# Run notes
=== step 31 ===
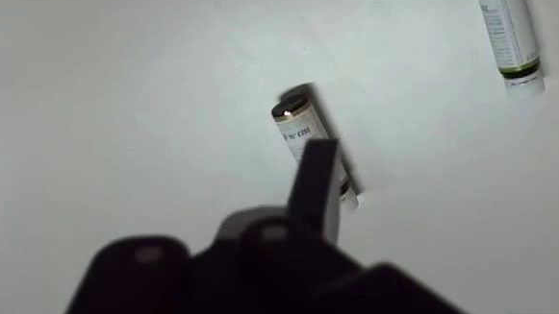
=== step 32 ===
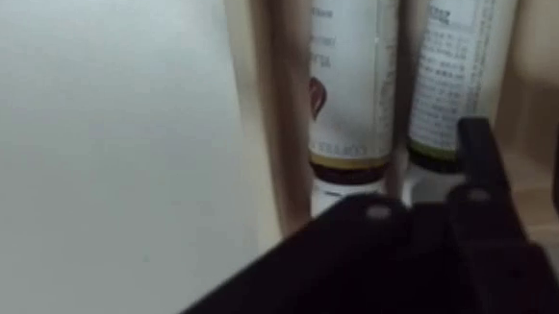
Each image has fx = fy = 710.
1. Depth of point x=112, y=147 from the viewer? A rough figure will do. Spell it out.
twenty-three centimetres
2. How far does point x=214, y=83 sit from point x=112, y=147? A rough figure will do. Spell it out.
four centimetres
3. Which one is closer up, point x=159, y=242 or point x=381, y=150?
point x=381, y=150
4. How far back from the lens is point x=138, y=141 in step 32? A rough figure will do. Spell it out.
twenty-three centimetres
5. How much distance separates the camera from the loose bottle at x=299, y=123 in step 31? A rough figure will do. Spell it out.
forty-two centimetres
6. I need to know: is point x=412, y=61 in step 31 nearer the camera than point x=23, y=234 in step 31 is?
yes
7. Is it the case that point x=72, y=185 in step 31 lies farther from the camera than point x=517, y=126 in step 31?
yes
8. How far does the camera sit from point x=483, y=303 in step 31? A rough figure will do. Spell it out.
forty-six centimetres
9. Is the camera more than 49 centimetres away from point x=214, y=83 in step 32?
no
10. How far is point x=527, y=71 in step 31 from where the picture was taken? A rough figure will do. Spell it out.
thirty-eight centimetres
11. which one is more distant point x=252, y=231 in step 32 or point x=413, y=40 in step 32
point x=252, y=231 in step 32
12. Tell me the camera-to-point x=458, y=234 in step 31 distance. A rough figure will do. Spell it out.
forty-five centimetres
